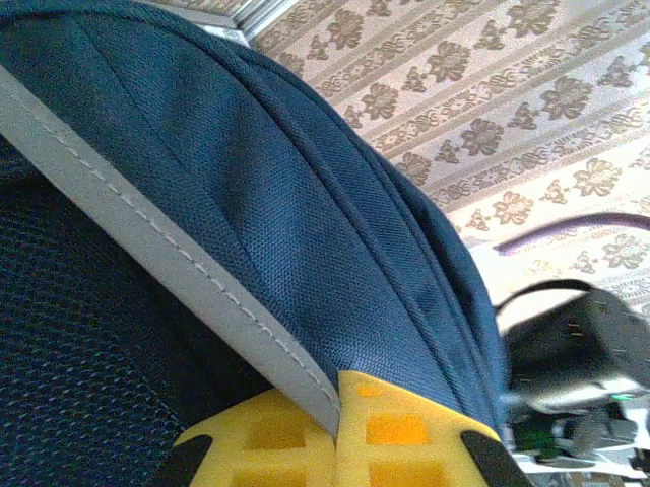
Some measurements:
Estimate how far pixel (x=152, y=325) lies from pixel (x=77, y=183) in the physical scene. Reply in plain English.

The Euclidean distance from pixel (x=77, y=183) to pixel (x=152, y=325) measures 36 millimetres.

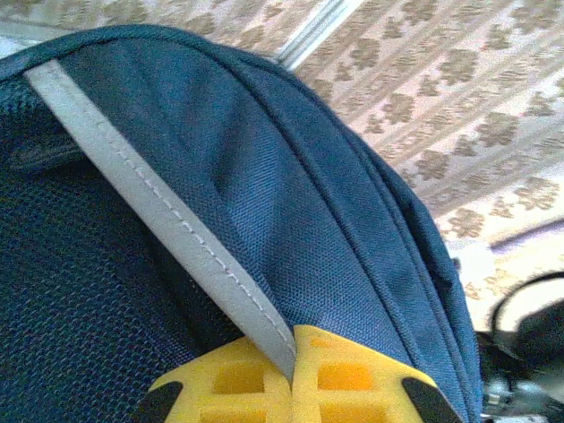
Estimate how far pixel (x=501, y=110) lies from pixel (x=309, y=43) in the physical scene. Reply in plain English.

The Euclidean distance from pixel (x=309, y=43) to pixel (x=501, y=110) measures 436 millimetres.

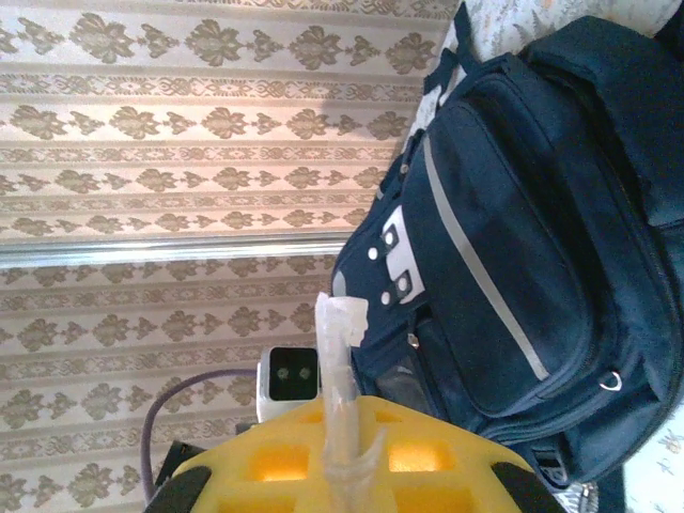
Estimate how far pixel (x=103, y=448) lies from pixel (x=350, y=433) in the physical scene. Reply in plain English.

The Euclidean distance from pixel (x=350, y=433) to pixel (x=103, y=448) measures 880 millimetres.

